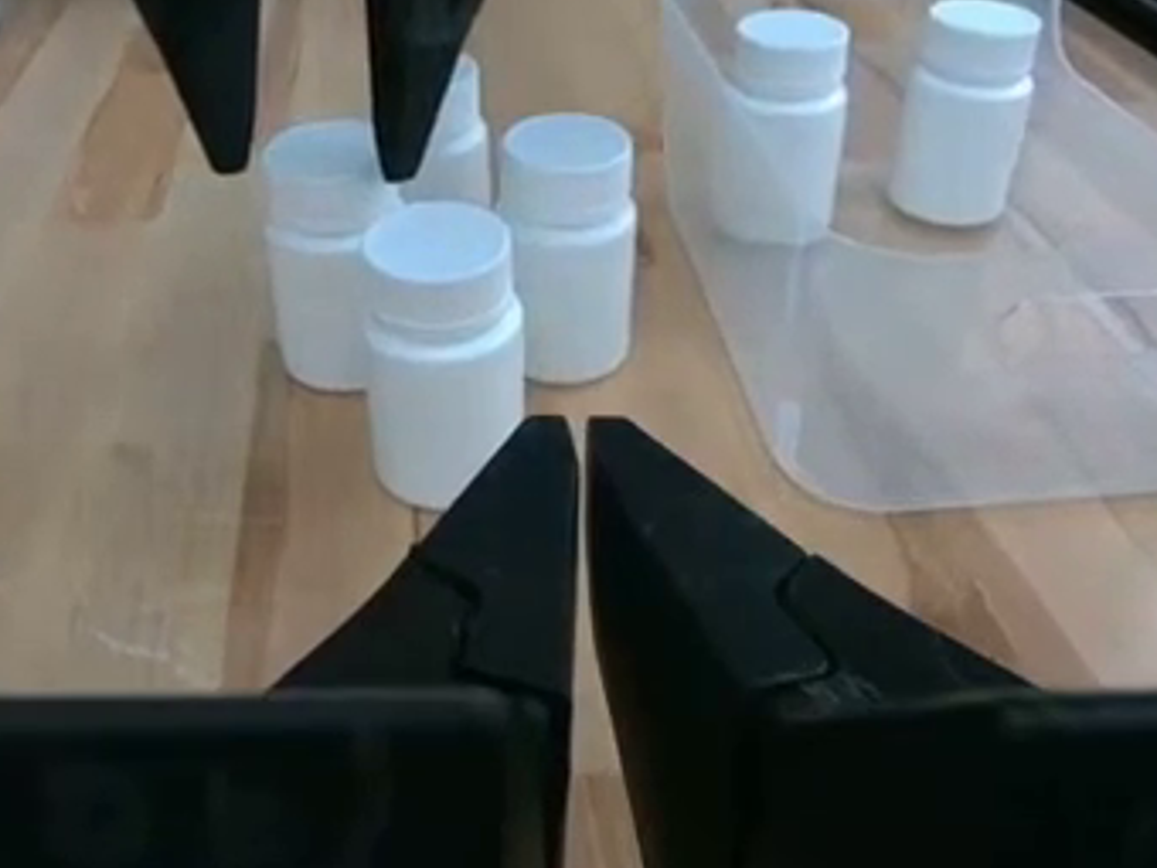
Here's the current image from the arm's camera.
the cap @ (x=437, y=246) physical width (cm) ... 3.3
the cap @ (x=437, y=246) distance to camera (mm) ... 259
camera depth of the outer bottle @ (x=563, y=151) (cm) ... 29.7
